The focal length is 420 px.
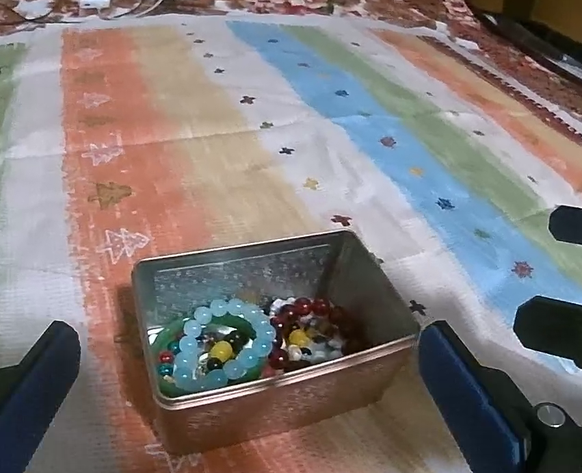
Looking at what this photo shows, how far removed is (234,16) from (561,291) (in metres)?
0.78

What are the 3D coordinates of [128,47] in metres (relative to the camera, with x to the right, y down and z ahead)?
(-0.260, -0.308, 0.599)

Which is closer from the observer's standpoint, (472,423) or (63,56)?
(472,423)

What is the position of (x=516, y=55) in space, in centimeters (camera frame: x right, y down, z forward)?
(66.2, -50.0, 100.4)

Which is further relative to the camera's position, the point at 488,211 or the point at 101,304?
the point at 488,211

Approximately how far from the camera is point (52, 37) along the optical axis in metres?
0.59

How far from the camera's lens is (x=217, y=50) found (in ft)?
2.10

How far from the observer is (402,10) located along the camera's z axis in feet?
3.40

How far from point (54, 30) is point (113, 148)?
1.414ft

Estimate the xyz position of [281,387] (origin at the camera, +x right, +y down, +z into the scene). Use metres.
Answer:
(-0.003, 0.070, 0.187)

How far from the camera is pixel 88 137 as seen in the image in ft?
1.35

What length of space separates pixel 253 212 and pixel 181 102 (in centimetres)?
22.2

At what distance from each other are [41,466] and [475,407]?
21.6cm

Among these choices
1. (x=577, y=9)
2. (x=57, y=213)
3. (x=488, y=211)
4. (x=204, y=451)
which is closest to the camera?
(x=204, y=451)

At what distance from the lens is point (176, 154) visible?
415 mm

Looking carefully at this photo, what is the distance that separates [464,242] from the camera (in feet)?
1.27

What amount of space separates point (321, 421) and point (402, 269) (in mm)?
152

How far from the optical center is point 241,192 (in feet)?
1.27

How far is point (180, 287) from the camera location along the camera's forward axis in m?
0.25

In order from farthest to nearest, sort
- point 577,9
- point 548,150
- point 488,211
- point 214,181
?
point 577,9 > point 548,150 > point 488,211 > point 214,181

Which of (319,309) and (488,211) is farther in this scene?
(488,211)

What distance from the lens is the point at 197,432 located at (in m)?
0.19

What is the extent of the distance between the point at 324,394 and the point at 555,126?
77.2 centimetres
